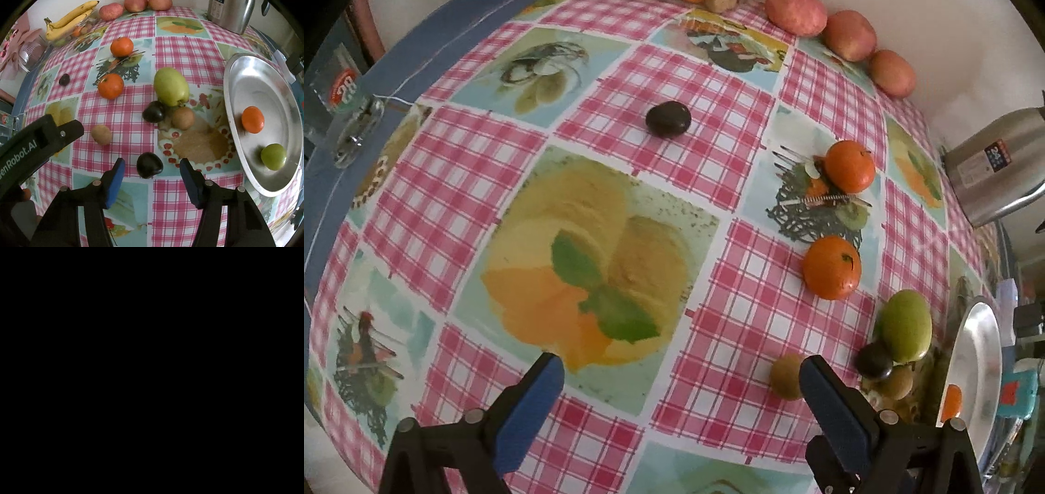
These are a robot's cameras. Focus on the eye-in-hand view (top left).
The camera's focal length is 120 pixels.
Prompt: farther from camera: the dished metal tray located at (233, 121) or the checked table located at (121, 118)?
Response: the checked table

Prompt: Need depth of pixel (165, 156) from the camera. Answer in millimeters. Say it as you would aloud.
Response: one hundred thirty-three millimetres

Prompt: Depth of pixel (135, 135) from the viewer? Answer in millimeters. Say it as you would aloud.
Response: one hundred forty-three millimetres

Prompt: i need the depth for the glossy dark plum located at (149, 165)
Answer in millimeters. Say it as you would aloud.
Response: one hundred fifteen millimetres

Prompt: Next, the distance between the checked table located at (121, 118) and the dished metal tray located at (233, 121). Answer in millimeters. Say it as you would aloud.
Response: one hundred thirty-five millimetres

